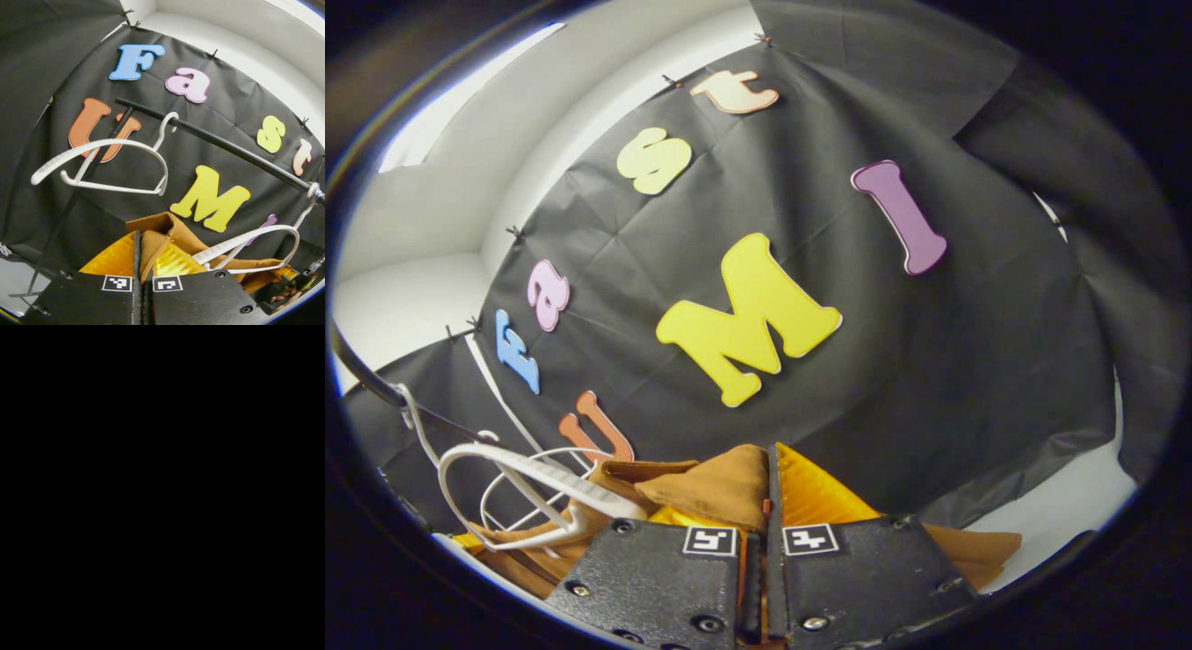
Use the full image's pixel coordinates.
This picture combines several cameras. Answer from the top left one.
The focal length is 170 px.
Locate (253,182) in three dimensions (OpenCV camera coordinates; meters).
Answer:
(0.436, 0.107, 0.705)

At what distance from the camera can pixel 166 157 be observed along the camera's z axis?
2.212ft

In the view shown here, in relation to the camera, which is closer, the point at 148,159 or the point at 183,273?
the point at 183,273

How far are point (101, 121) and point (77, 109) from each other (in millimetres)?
139

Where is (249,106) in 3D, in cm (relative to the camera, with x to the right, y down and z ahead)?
(45.9, -32.6, 73.4)

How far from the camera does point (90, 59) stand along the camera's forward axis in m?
0.624

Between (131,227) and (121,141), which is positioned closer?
(131,227)

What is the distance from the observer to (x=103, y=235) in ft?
2.157

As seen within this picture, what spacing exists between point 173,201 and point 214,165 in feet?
0.813

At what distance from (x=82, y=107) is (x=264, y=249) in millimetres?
1273

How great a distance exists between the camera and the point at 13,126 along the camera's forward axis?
1.570 feet

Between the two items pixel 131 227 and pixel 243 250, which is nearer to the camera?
pixel 131 227

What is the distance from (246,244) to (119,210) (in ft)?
2.257

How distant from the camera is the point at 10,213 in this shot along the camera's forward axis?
1.914ft

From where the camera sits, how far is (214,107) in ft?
2.370

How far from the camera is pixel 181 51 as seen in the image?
72.2 cm

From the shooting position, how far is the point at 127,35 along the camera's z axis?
0.686 m

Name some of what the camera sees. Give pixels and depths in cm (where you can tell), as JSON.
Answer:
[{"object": "brown garment", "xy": [178, 236]}, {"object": "black rail", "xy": [228, 149], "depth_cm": 23.9}, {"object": "white hanger", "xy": [264, 232]}]
